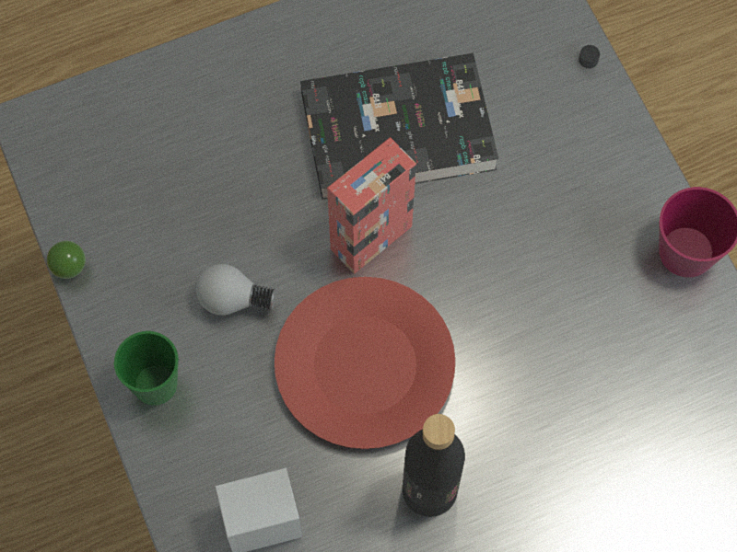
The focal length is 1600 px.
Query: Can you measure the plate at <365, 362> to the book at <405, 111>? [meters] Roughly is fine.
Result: 0.3 meters
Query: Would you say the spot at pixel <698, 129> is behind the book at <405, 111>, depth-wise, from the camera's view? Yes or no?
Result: yes
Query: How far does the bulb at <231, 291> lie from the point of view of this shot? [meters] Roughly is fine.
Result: 1.7 meters
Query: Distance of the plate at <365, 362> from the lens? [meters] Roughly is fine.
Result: 1.8 meters
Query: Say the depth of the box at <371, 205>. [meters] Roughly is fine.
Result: 1.7 meters
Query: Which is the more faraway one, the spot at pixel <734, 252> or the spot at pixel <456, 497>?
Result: the spot at pixel <734, 252>
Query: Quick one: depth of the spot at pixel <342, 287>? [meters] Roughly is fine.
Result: 1.8 meters
